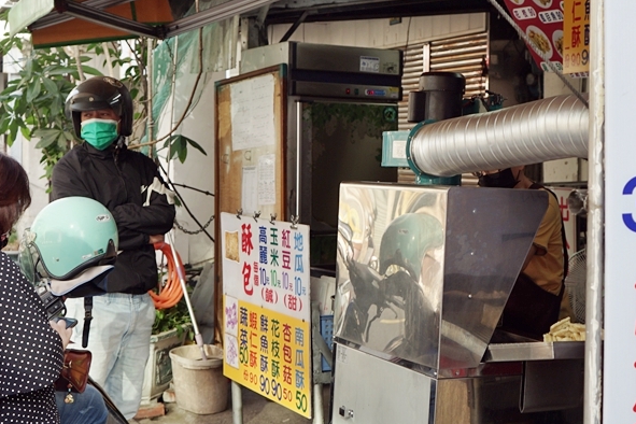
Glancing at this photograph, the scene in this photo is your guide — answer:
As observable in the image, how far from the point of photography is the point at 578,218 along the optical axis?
5310 mm

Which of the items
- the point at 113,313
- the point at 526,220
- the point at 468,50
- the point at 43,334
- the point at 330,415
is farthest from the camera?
the point at 468,50

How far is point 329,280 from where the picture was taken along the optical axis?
178 inches

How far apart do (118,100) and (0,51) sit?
386cm

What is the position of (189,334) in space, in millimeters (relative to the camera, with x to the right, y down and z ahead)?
(-1065, 1022, 7832)

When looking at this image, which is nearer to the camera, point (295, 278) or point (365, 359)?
point (365, 359)

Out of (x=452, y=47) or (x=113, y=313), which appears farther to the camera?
(x=452, y=47)

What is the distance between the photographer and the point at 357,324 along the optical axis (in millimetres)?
3686

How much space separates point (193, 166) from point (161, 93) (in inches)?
30.7

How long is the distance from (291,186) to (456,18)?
2625 mm

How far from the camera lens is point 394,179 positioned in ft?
20.8

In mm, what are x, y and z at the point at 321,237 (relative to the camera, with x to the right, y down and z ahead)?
(22, 144, 5266)

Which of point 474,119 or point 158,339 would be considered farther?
point 158,339

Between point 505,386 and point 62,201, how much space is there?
175cm

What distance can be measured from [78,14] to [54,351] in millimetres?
3420

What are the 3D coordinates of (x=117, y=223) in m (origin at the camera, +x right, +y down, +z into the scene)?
(-1.03, 0.06, 4.85)

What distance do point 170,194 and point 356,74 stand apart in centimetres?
341

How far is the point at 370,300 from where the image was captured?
3577mm

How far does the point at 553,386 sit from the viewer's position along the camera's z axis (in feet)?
10.9

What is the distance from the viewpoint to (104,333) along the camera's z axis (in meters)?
4.89

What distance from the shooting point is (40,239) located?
3363 mm

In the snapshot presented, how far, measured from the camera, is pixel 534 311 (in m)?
3.94

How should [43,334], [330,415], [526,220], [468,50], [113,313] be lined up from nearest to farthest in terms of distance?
1. [43,334]
2. [526,220]
3. [330,415]
4. [113,313]
5. [468,50]
